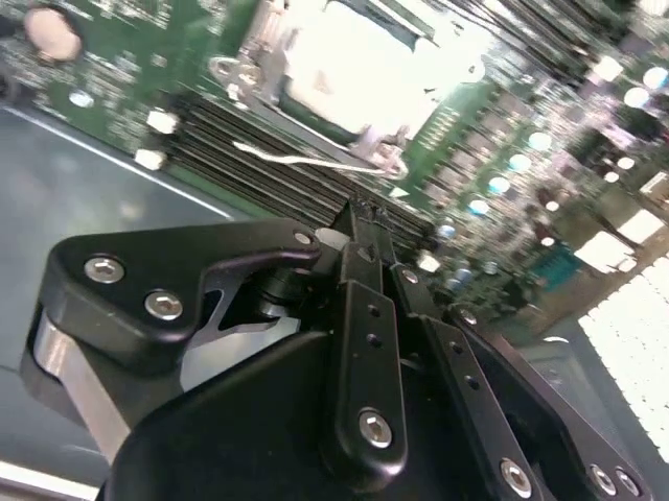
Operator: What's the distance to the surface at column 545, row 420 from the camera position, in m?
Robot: 0.090m
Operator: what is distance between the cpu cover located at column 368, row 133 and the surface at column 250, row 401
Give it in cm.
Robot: 15.0cm
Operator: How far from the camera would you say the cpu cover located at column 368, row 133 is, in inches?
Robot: 7.5in
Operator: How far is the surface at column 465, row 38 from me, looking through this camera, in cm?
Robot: 17.1cm
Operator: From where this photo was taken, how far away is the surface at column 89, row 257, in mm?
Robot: 71mm
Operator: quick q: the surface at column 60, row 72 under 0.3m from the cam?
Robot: Yep
